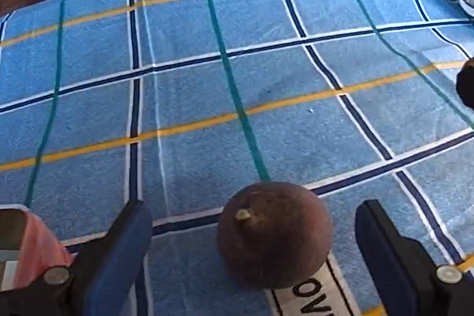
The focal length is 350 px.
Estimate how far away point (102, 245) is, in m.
0.083
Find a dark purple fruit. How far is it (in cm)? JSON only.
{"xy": [273, 234], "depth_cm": 13.1}
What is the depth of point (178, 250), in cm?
16.5
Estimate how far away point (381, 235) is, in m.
0.092
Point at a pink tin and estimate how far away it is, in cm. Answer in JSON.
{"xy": [27, 238], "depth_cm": 11.9}
